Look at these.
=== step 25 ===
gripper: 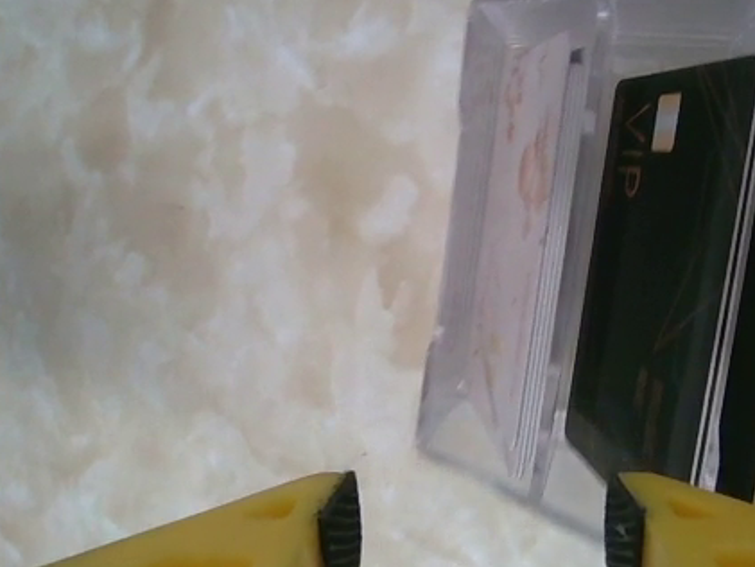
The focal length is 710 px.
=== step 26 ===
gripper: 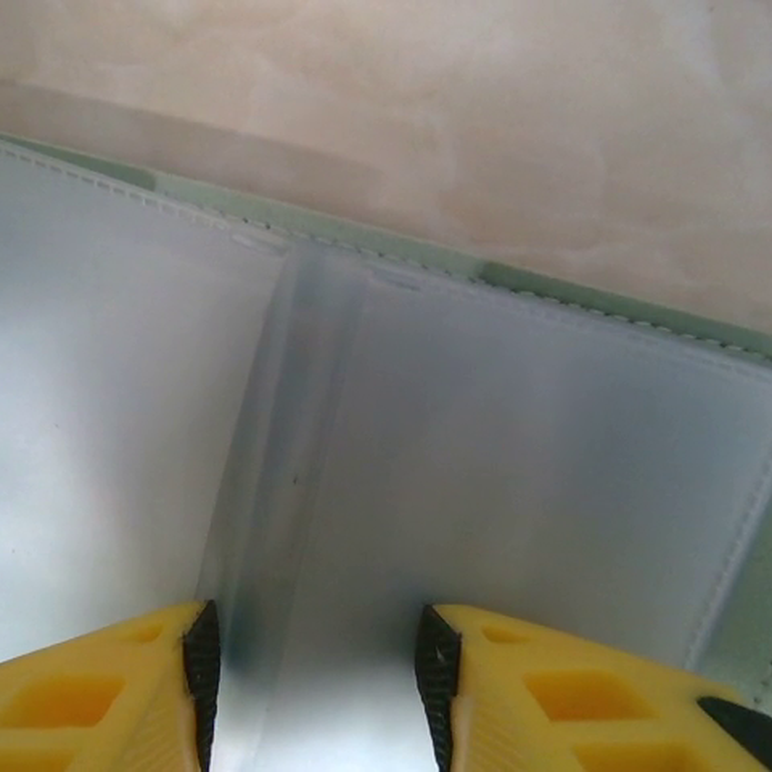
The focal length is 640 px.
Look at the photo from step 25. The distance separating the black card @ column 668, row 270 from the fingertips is 6 cm.
